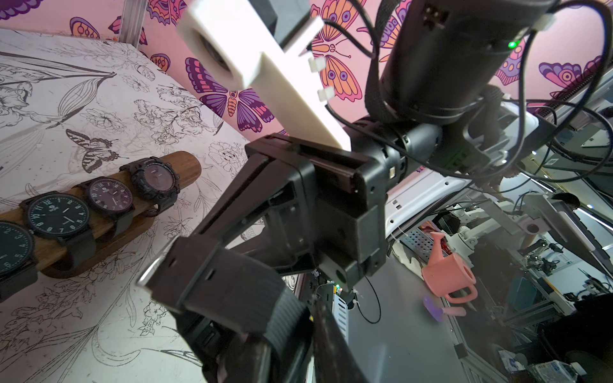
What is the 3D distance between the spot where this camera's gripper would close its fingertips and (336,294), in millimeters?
395

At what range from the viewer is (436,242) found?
0.78m

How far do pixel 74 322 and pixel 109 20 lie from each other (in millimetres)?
723

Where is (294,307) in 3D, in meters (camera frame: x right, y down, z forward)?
(-0.001, 0.038, 0.073)

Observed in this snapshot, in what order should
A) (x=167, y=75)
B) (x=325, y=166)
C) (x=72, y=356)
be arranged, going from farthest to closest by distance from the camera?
(x=167, y=75), (x=72, y=356), (x=325, y=166)

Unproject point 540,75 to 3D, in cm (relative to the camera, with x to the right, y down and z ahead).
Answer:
(58.1, -25.0, 51.1)

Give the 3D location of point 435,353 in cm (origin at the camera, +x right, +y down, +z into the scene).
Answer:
(34.2, 38.0, 52.6)

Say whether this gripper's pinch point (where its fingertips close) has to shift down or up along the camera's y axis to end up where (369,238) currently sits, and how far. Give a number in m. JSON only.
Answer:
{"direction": "up", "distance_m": 0.026}

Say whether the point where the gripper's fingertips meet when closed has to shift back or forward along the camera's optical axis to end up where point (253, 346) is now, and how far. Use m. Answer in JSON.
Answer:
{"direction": "back", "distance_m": 0.033}

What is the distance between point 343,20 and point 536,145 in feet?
1.50

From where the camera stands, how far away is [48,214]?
0.19 m

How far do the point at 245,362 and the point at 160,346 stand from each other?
0.26 metres

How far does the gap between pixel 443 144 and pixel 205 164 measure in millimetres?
451

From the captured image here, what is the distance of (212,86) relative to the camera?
0.67 m

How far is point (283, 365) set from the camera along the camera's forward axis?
65 millimetres

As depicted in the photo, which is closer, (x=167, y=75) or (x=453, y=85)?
(x=453, y=85)

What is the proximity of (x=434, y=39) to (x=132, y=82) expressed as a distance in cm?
64.7

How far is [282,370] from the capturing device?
6.4 centimetres

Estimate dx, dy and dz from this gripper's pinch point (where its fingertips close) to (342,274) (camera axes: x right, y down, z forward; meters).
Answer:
(0.025, -0.007, 0.021)

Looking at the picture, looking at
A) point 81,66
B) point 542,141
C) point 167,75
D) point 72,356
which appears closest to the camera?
point 72,356

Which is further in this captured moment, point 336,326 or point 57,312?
point 57,312

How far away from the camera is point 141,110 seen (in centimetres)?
47.6

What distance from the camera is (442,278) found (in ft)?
2.28

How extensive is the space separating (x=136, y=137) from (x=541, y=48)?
90.0cm

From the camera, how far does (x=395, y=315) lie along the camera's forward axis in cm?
52.7

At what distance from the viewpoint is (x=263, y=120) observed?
2.215 feet
